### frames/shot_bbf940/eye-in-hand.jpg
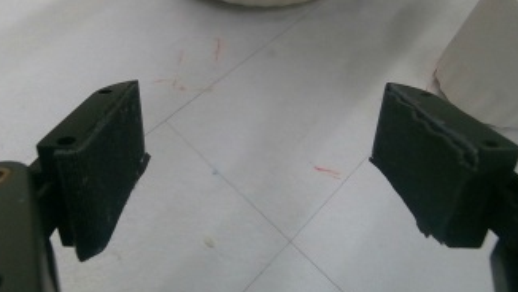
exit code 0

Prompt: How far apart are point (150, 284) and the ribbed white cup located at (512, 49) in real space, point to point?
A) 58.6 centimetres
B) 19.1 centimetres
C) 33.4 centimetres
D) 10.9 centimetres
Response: B

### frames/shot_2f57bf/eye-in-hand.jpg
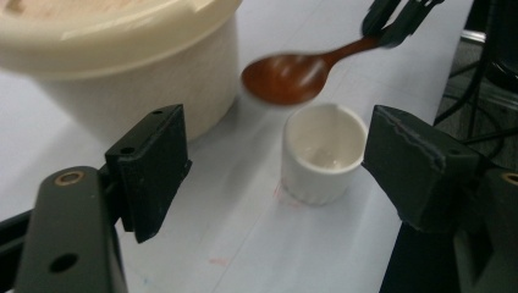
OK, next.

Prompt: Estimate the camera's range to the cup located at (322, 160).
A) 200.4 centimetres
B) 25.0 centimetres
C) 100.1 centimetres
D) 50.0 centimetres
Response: B

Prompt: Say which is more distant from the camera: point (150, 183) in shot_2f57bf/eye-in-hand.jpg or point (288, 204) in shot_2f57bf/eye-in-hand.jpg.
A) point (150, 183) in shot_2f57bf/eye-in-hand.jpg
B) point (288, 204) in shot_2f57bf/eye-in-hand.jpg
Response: B

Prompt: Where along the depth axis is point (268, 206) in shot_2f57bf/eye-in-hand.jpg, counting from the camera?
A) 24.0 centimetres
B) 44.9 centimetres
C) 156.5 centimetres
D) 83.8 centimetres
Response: A

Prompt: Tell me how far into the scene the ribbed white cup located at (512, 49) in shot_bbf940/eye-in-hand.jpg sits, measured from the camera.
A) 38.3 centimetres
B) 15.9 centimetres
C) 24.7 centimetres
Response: B

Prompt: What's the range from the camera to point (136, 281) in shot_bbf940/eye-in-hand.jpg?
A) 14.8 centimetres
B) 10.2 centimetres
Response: A

